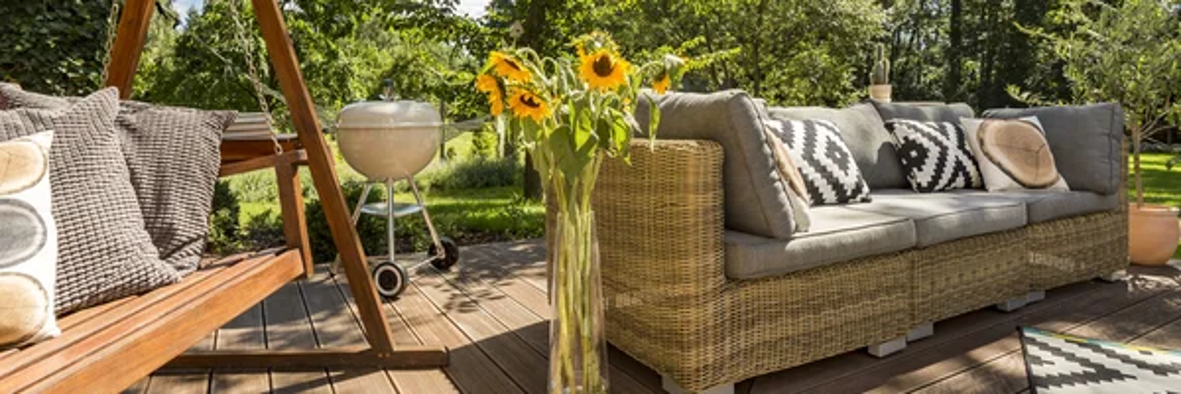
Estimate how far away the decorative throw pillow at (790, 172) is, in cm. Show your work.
Opposite edges: (768, 124), (801, 233)
True span ≈ 35.4 cm
Apparent span = √((801 − 768)² + (233 − 124)²) = 114 px
Focal length ≈ 670 px
Distance = focal length × true span / apparent span = 670 × 35.4 / 114 = 208.1 cm
